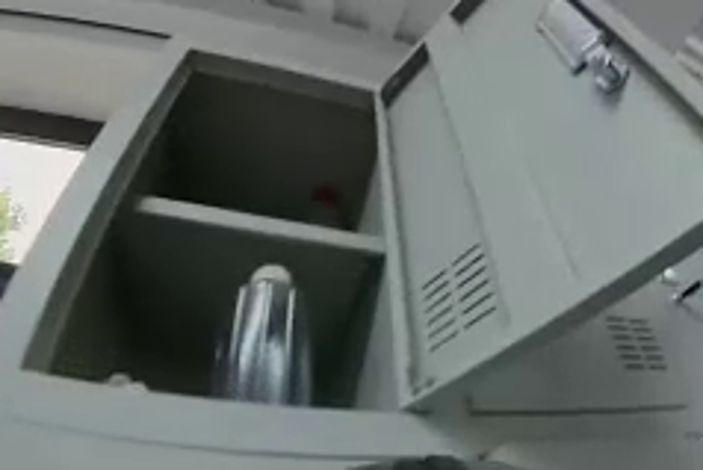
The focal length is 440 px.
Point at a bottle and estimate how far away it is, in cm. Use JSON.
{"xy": [264, 335], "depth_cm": 35.6}
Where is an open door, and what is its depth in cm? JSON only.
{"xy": [550, 187], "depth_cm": 27.7}
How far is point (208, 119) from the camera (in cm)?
54.4
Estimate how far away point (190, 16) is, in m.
1.21
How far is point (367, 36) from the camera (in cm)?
149.3
